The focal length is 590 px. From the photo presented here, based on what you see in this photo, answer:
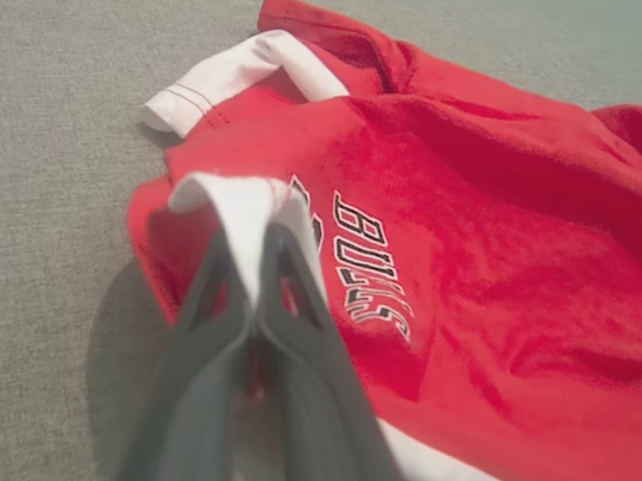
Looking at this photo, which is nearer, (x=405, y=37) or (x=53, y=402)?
(x=53, y=402)

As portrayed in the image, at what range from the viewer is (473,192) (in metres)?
0.227

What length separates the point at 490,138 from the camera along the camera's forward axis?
214 mm

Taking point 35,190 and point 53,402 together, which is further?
point 35,190

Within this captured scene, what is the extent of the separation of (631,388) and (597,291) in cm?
3.4

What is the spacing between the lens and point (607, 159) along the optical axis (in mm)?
217

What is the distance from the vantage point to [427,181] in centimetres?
22.4

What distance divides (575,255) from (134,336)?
0.159 m

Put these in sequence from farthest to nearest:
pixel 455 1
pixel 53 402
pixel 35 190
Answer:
pixel 455 1 > pixel 35 190 > pixel 53 402

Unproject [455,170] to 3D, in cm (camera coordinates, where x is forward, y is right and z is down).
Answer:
(22.4, 4.9, -2.6)

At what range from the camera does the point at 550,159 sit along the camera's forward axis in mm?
215

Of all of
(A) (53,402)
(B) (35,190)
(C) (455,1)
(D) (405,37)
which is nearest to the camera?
(A) (53,402)

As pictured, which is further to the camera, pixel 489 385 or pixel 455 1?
pixel 455 1

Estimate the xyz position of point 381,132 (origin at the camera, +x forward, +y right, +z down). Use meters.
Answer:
(0.219, 0.022, -0.040)

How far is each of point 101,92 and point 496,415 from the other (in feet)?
0.576

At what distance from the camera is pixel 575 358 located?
0.215 metres

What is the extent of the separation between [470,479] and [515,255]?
86 millimetres

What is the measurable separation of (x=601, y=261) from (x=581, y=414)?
5.8cm

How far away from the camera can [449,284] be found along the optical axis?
215mm

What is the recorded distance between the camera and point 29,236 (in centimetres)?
17.0

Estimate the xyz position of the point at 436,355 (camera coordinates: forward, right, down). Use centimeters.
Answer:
(19.7, 3.6, 3.6)

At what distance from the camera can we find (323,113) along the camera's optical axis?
0.195 metres

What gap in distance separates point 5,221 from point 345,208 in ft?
0.355
